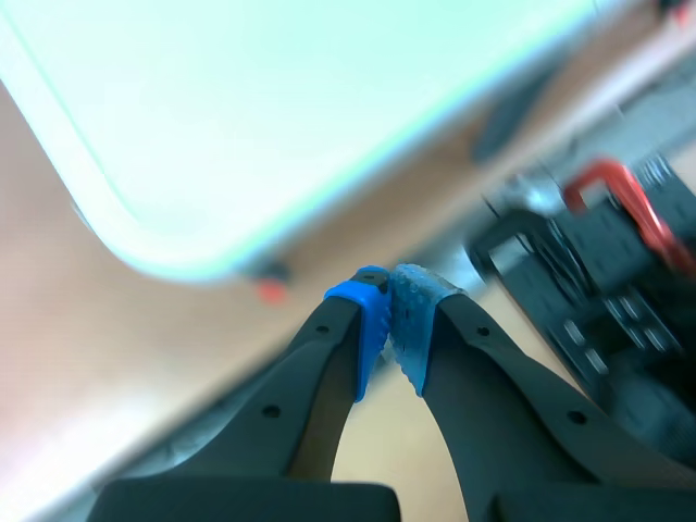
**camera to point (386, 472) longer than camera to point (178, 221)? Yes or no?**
Yes

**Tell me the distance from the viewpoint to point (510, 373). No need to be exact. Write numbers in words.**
Eight centimetres

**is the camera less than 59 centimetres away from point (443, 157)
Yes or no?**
Yes

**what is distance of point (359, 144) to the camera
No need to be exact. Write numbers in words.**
Twenty-one centimetres

